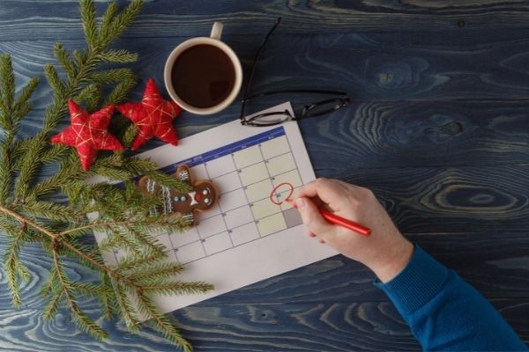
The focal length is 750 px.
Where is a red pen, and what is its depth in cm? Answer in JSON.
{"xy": [342, 222], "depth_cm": 88.7}
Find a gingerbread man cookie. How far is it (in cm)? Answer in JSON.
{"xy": [182, 199], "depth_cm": 99.0}
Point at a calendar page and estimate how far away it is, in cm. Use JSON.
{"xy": [238, 209], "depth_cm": 100.0}
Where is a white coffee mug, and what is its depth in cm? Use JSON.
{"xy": [214, 43], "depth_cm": 95.1}
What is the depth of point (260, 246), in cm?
99.8
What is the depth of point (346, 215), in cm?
89.9
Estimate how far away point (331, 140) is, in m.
1.00
